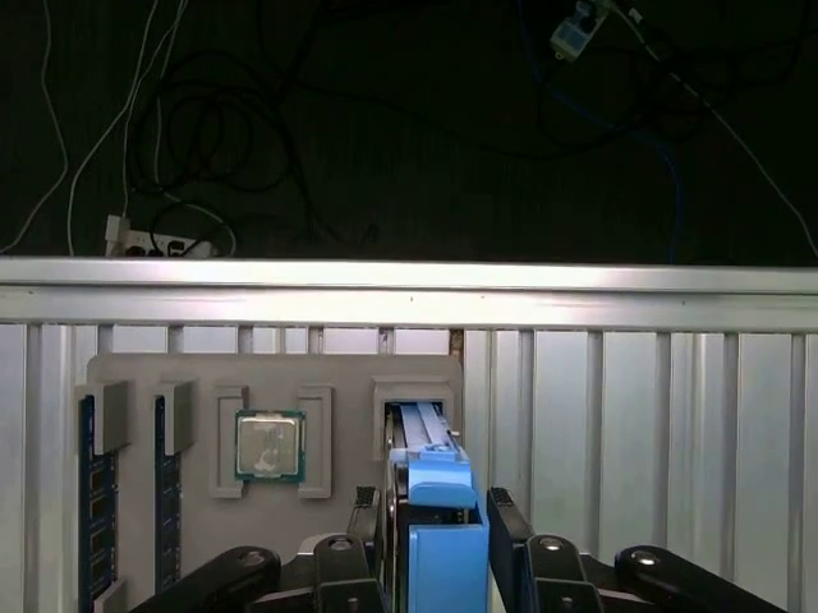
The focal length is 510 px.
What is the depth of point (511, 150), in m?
1.13
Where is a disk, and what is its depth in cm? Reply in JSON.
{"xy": [435, 538], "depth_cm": 12.7}
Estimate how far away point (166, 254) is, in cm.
111.5
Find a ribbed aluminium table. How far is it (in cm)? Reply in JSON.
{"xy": [639, 436], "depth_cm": 28.9}
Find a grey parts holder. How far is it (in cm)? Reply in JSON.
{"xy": [193, 385], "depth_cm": 27.4}
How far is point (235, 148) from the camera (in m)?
1.12
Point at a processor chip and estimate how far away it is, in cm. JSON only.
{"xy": [270, 447], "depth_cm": 26.5}
